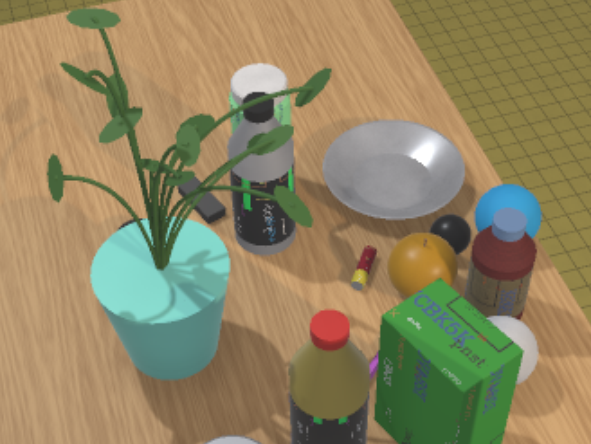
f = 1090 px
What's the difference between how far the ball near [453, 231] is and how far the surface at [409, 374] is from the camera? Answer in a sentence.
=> The ball near [453, 231] sits deeper in the scene than the surface at [409, 374], by 0.210 m.
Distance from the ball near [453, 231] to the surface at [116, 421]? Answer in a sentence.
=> The direct distance between the surface at [116, 421] and the ball near [453, 231] works out to 0.384 m.
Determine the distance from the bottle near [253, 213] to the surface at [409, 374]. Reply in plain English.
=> Straight-line distance, the bottle near [253, 213] to the surface at [409, 374]: 0.277 m.
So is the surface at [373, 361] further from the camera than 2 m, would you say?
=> no
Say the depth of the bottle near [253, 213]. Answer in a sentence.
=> The camera is separated from the bottle near [253, 213] by 1.102 m.
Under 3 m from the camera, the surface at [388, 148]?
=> yes
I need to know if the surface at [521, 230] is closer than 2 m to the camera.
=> yes
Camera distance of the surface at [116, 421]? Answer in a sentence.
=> The surface at [116, 421] is at a depth of 1.011 m.
